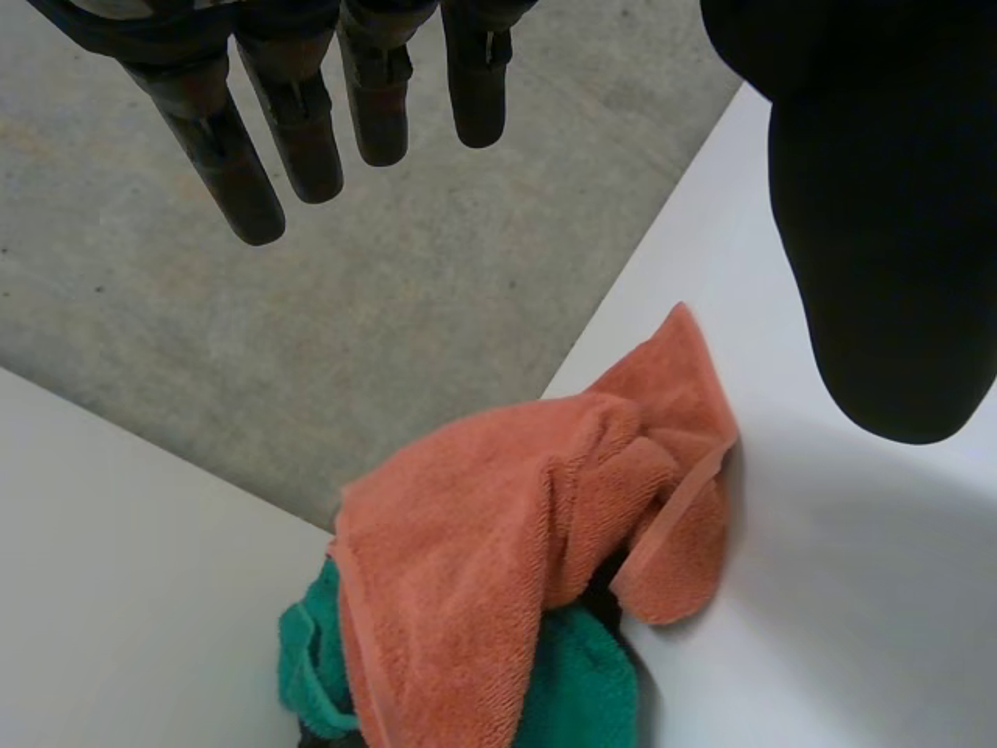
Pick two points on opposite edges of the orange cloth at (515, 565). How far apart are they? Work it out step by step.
Real size ≈ 22.0 cm
Opposite edges: (345, 654), (723, 458)
Apparent size = sqrt((723 - 345)^2 + (654 - 458)^2) = 426 px
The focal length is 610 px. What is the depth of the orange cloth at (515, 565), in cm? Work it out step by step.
Distance from the camera = focal length * real size / apparent size = 610 * 22.0 / 426 = 31.5 cm
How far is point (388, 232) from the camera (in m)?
0.663
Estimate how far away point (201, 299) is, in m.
0.651
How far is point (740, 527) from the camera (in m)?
0.304
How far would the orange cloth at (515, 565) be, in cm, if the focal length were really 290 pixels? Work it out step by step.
Distance from the camera = focal length * real size / apparent size = 290 * 22.0 / 426 = 15.0 cm
